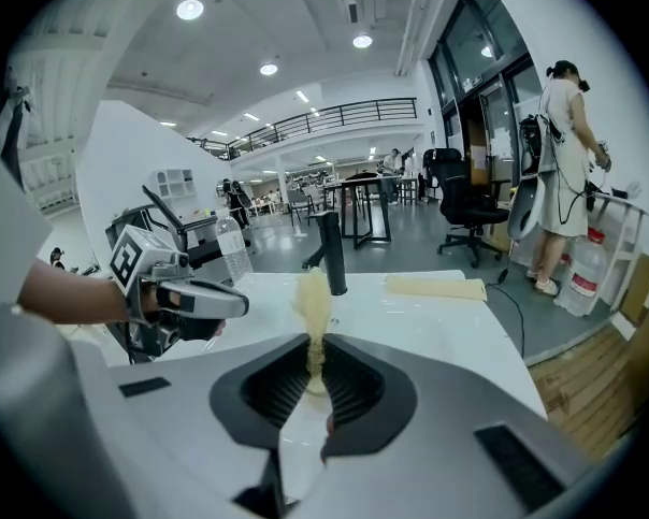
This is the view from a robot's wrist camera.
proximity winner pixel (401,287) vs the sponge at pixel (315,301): sponge at pixel (315,301)
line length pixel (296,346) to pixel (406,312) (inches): 11
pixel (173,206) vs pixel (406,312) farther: pixel (173,206)
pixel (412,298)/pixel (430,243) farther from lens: pixel (430,243)
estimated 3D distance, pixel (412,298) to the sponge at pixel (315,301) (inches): 11
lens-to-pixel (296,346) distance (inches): 3
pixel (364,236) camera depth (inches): 80
